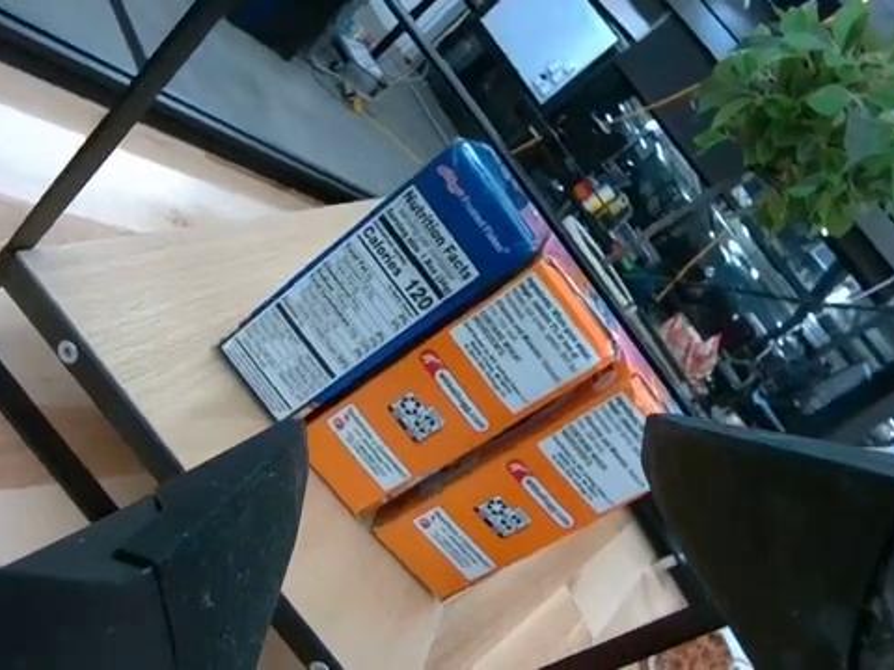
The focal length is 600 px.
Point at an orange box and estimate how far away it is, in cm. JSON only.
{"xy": [528, 345], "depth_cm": 18.7}
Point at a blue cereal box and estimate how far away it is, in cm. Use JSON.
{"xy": [447, 239], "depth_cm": 18.1}
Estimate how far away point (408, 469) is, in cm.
21.9
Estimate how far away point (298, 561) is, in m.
0.209
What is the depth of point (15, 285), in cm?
18.9
